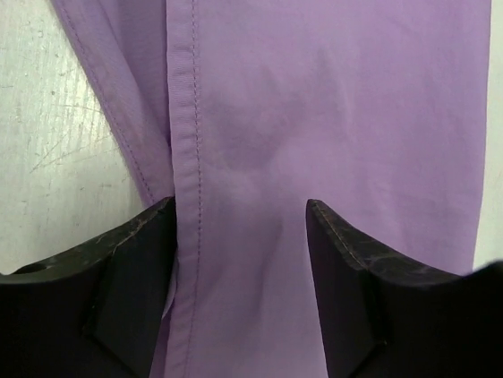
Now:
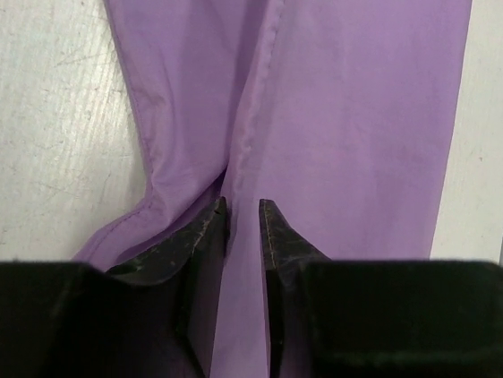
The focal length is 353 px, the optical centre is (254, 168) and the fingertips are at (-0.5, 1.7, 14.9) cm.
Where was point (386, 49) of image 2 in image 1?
[395, 96]
